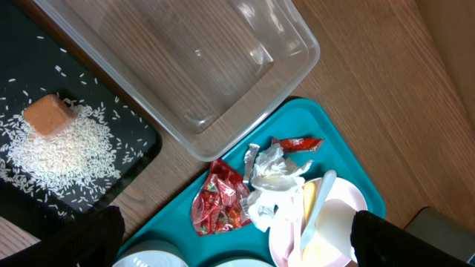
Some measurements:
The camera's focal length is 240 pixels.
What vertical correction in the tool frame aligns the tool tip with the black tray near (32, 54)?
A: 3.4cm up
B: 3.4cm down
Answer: A
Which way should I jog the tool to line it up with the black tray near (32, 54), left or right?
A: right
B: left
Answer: B
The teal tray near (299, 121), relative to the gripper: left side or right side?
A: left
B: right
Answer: B
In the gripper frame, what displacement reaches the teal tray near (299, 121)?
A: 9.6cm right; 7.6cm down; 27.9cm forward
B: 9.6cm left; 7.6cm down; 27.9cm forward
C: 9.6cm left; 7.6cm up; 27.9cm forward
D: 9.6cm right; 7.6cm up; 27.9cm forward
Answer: A
